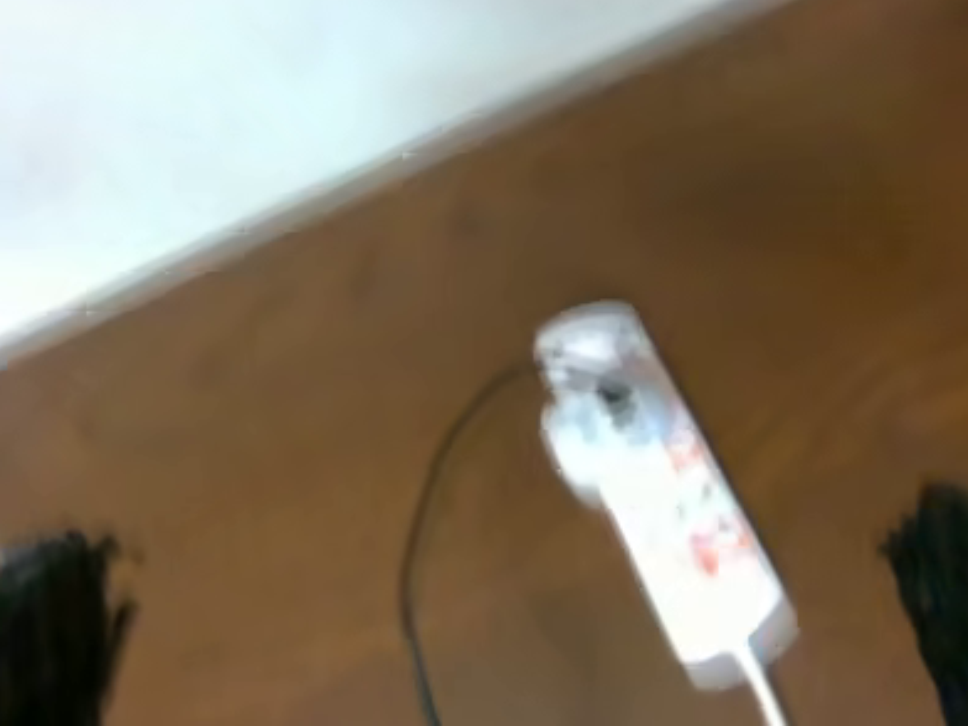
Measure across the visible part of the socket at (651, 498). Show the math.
Actual size ≈ 6.9 cm
Edges: (614, 520), (717, 462)
Size in pixels = √((717 − 614)² + (520 − 462)²) = 118 px
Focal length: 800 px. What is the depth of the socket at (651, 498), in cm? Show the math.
Depth = focal length × actual size ÷ size in pixels = 800 × 6.9 ÷ 118 = 46.8 cm
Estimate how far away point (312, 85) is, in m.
0.57
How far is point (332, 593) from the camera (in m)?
0.51
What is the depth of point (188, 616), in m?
0.53
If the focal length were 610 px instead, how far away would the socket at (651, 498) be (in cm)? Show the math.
Depth = focal length × actual size ÷ size in pixels = 610 × 6.9 ÷ 118 = 35.7 cm
